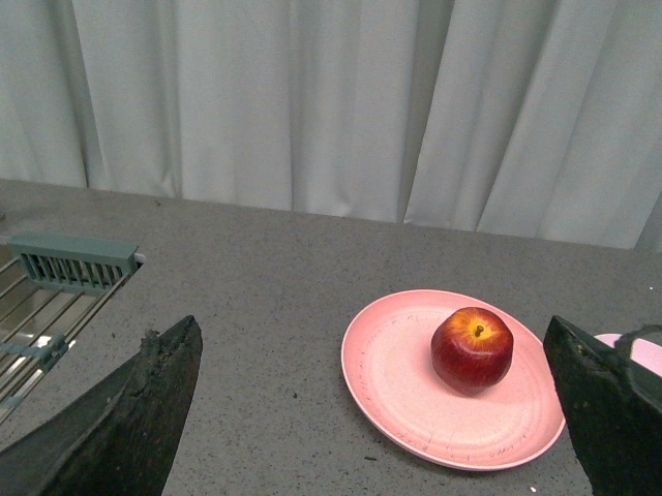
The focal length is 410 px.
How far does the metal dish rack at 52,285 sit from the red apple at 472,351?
62.7 cm
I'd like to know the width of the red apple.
8.2 cm
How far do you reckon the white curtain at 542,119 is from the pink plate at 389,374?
43.4 cm
